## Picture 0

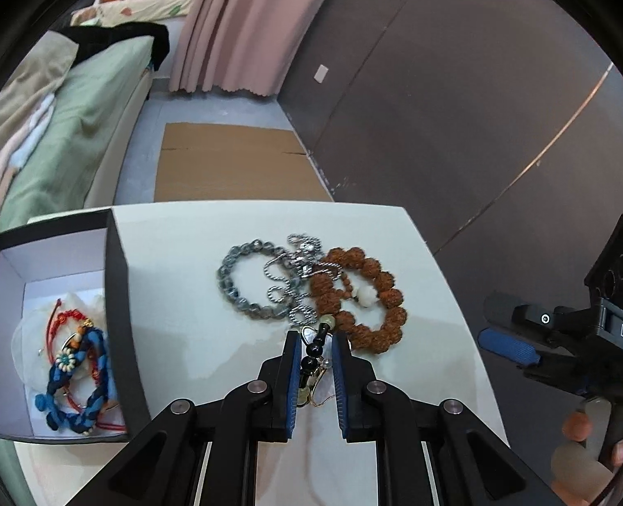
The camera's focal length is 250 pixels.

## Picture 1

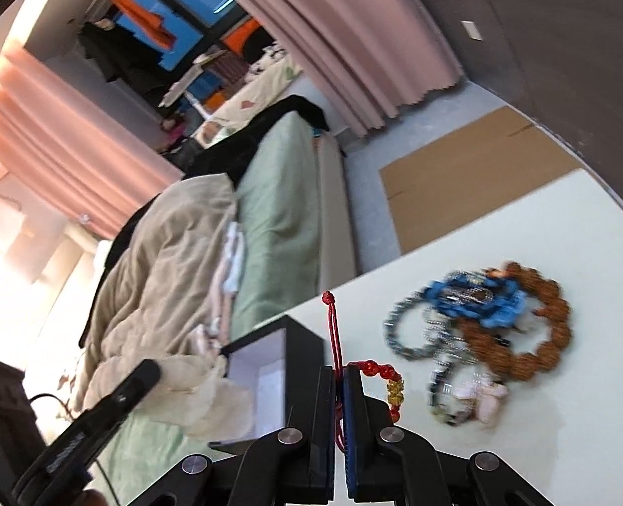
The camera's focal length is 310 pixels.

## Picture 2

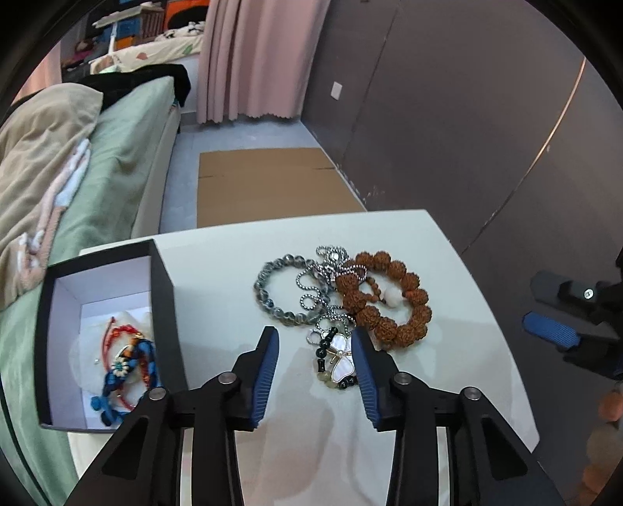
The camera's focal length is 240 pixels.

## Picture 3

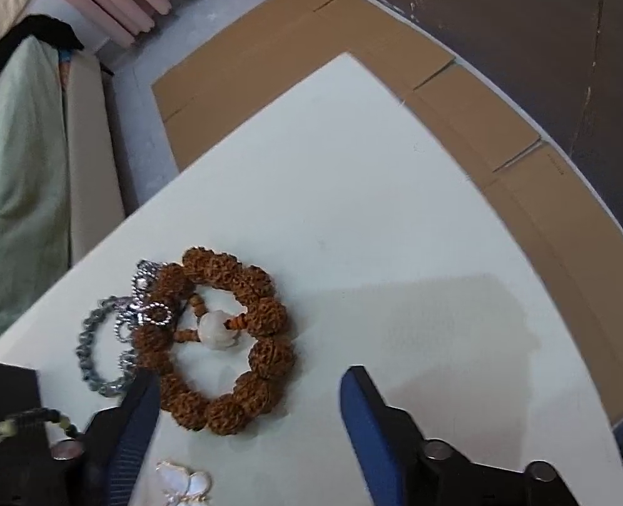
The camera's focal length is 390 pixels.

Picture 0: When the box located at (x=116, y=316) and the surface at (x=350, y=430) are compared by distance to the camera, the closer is the surface at (x=350, y=430).
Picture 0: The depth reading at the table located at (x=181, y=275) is 16.2 cm.
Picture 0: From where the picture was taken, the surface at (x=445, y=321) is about 23.6 cm away.
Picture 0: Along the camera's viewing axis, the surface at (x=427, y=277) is 26.4 cm out.
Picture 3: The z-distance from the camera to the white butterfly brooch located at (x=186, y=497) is 15.8 cm.
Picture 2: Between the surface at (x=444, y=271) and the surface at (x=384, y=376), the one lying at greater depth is the surface at (x=444, y=271).
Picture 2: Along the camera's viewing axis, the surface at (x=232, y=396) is 7.0 cm out.
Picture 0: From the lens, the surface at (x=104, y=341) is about 9.3 cm away.
